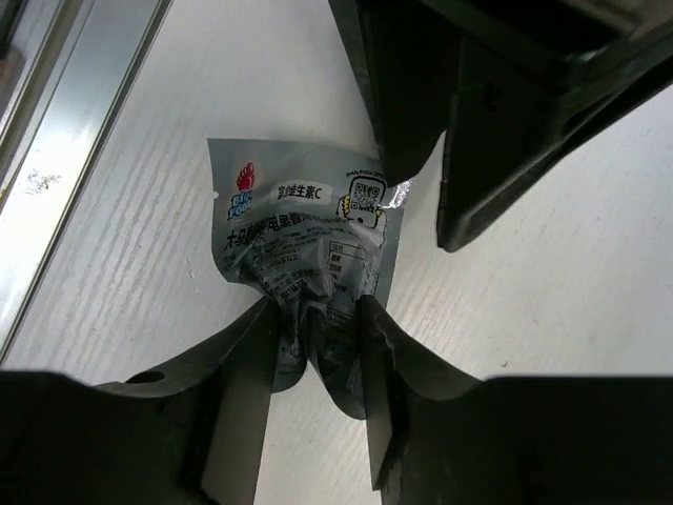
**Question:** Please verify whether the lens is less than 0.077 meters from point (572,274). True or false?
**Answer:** false

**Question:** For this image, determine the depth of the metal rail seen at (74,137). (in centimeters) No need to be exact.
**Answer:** 14 centimeters

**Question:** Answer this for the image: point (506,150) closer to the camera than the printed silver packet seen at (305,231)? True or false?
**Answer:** true

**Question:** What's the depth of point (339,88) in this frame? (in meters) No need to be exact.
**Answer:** 0.16 meters

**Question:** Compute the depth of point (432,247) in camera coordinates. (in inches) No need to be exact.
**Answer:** 7 inches

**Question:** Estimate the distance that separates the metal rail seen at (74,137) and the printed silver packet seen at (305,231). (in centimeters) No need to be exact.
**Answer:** 9 centimeters

